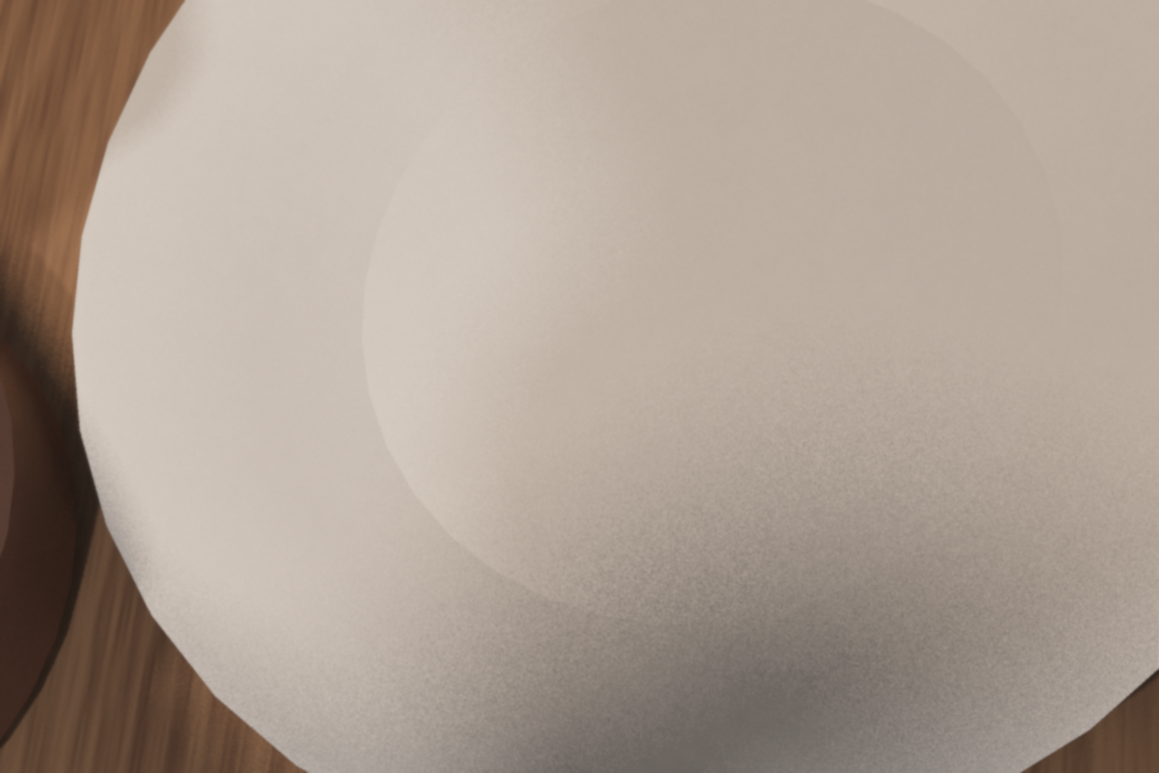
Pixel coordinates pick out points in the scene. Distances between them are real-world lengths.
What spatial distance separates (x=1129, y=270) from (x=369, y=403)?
13.4 centimetres

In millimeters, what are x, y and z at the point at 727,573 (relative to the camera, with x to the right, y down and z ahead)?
(25, 31, 440)

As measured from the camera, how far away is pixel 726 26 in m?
0.482

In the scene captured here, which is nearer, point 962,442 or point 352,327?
point 962,442

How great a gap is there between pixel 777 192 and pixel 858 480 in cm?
5.7

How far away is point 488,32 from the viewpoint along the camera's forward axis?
0.491 m

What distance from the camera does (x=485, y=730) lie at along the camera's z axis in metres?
0.427

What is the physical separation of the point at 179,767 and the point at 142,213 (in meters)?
0.099

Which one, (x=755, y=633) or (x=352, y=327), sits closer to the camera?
(x=755, y=633)

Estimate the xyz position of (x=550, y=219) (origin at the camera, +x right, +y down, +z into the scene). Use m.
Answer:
(-0.005, -0.030, 0.474)

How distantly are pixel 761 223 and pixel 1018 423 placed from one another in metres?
0.059

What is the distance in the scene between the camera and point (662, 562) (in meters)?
0.444

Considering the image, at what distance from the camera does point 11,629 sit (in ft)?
1.472

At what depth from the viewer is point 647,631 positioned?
1.440ft

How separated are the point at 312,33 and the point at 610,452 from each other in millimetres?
100

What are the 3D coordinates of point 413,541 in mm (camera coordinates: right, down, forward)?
(-29, 27, 453)

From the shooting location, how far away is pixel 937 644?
42.0 cm

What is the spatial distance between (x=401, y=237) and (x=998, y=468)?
0.117 meters

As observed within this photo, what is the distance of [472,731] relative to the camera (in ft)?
1.399

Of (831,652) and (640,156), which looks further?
(640,156)

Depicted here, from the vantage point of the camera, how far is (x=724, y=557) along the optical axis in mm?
442
